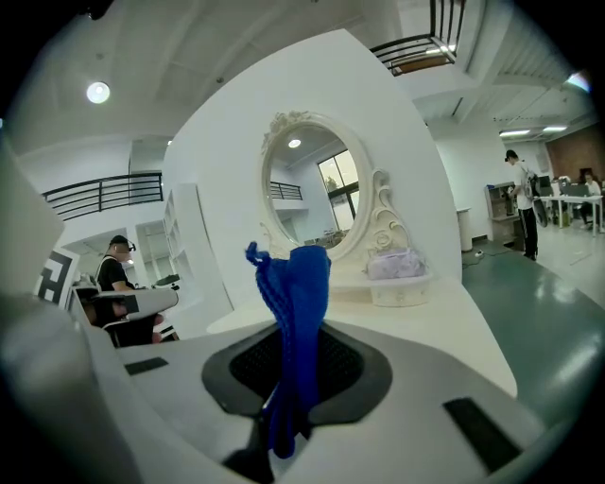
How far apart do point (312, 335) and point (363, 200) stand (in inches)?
18.58

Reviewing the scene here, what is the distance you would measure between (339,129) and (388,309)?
62.5 centimetres

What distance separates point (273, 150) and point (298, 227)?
40.6 cm

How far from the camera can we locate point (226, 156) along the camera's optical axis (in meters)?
0.828

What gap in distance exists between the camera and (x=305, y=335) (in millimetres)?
79

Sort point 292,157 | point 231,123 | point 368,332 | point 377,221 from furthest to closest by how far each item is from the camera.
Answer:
point 231,123 → point 292,157 → point 377,221 → point 368,332

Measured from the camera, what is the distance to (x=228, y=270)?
3.754 ft

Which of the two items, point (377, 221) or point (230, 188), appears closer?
point (377, 221)

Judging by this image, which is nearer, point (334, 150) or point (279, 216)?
point (334, 150)

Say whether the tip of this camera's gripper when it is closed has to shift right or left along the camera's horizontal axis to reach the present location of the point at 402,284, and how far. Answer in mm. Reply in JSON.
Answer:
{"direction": "right", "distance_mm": 277}

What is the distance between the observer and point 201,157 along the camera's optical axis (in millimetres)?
1053

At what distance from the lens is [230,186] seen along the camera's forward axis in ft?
2.819

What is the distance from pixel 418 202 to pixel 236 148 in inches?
38.81

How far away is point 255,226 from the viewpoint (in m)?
0.787

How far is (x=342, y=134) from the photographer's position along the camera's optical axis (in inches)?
16.65

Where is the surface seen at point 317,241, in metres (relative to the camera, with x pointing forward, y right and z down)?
(0.637, 0.066, -0.014)

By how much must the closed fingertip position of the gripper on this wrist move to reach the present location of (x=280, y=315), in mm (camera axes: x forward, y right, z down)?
(-20, -7, -7)

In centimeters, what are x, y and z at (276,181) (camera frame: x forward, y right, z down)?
(67.6, -13.0, -31.9)

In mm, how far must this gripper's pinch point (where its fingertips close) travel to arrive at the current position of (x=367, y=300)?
422

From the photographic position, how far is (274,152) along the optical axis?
62.9 cm

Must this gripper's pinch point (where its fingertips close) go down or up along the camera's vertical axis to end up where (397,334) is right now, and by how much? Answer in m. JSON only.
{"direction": "down", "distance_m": 0.169}

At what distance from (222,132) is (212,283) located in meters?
1.272

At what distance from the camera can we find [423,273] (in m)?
0.305

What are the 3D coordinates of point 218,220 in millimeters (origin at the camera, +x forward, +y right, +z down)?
(1047, -673, -192)

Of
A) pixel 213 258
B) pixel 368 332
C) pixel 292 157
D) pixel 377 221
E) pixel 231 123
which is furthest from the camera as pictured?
pixel 213 258

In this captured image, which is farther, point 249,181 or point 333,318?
point 249,181

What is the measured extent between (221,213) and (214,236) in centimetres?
29.9
